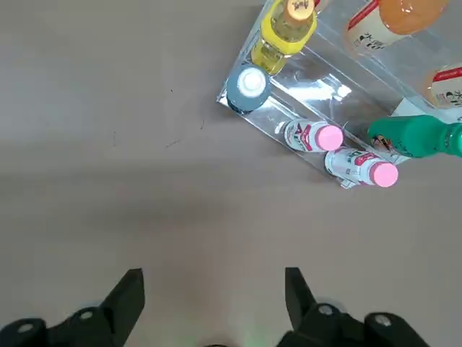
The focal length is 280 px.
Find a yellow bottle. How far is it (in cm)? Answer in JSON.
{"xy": [289, 23], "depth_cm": 30.6}
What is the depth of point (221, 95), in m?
0.600
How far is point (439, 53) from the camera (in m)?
0.406
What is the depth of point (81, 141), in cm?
61.5
